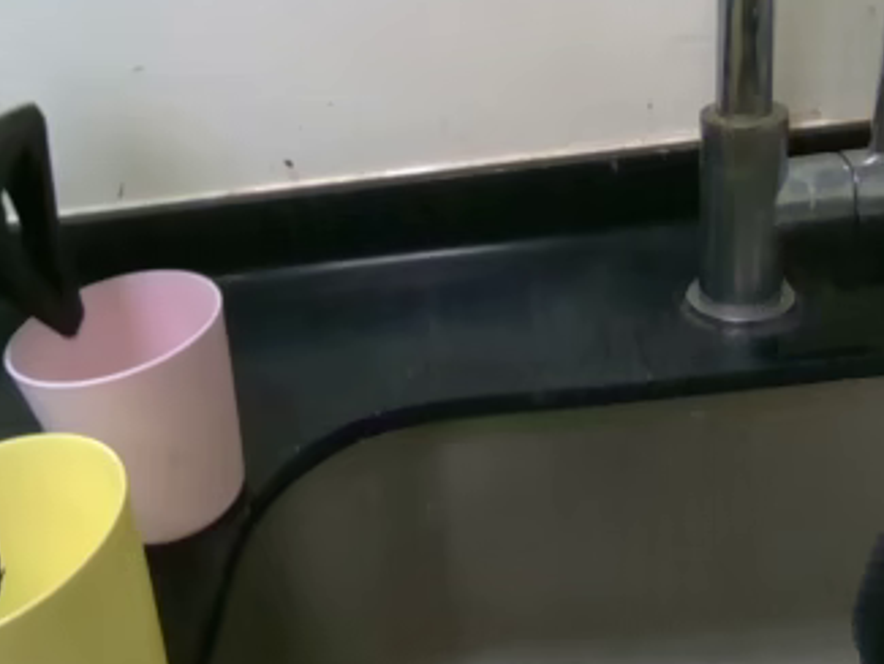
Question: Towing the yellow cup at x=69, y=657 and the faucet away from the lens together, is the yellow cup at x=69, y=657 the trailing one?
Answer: Yes

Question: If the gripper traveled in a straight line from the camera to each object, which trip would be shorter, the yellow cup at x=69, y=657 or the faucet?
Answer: The yellow cup

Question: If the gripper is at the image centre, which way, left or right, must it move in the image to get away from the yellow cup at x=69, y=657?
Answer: Right

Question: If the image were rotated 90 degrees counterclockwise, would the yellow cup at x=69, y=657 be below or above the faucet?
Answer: Below

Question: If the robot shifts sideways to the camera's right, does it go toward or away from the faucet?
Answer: Toward

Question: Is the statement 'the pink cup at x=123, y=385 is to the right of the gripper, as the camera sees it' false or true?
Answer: False

